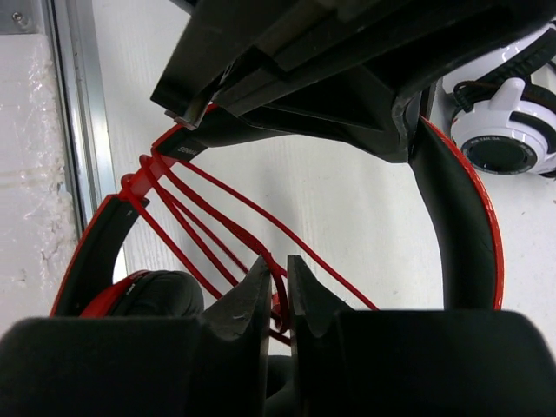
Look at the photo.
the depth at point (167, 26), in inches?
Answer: about 13.2 in
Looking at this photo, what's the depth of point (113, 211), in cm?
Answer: about 14.9 cm
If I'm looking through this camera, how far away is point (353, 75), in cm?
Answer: about 9.9 cm
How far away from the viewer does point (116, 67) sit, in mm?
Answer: about 325 mm
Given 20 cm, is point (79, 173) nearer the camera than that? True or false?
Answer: false
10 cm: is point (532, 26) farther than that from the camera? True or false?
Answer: false
